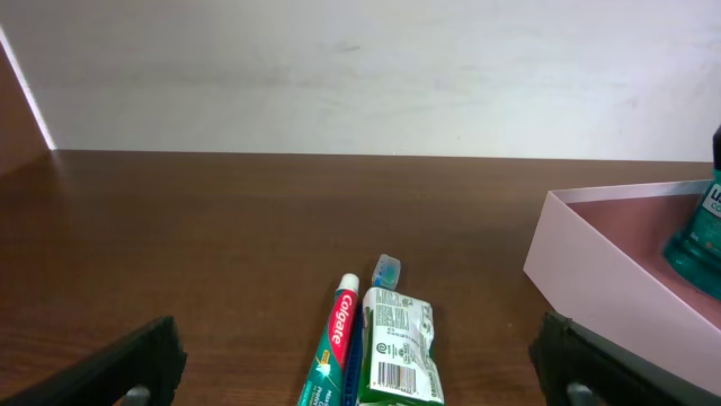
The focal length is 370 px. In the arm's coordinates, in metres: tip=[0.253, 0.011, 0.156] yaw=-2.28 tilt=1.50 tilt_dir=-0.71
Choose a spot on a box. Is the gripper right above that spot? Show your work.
Box: pixel (602, 274)
Spot straight below the gripper: below the image
Gap right in the image: about 0.173 m
Gap up in the image: about 0.135 m
Image right, in the arm's axes = (cos(yaw), sin(yaw)) = (cos(-2.28), sin(-2.28)) = (-0.651, -0.759)
Image up, in the arm's axes = (-sin(yaw), cos(yaw)) = (0.759, -0.651)
Move = gap right * image right + gap up * image up = 0.173 * (-0.651, -0.759) + 0.135 * (0.759, -0.651) = (-0.010, -0.219) m
Target = tip + move = (0.253, 0.011) + (-0.010, -0.219) = (0.243, -0.208) m
Distance to move = sqrt((-0.010)^2 + (-0.219)^2) = 0.219 m
Lined up (within 0.02 m)? 0.219 >= 0.02, so no
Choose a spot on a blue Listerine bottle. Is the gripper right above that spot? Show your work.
Blue Listerine bottle: pixel (692, 253)
Spot straight below the gripper: below the image
Gap right in the image: about 0.322 m
Gap up in the image: about 0.217 m
Image right, in the arm's axes = (cos(yaw), sin(yaw)) = (cos(-2.28), sin(-2.28)) = (-0.651, -0.759)
Image up, in the arm's axes = (-sin(yaw), cos(yaw)) = (0.759, -0.651)
Move = gap right * image right + gap up * image up = 0.322 * (-0.651, -0.759) + 0.217 * (0.759, -0.651) = (-0.045, -0.386) m
Target = tip + move = (0.253, 0.011) + (-0.045, -0.386) = (0.208, -0.375) m
Distance to move = sqrt((-0.045)^2 + (-0.386)^2) = 0.389 m
Lined up (within 0.02 m)? 0.389 >= 0.02, so no
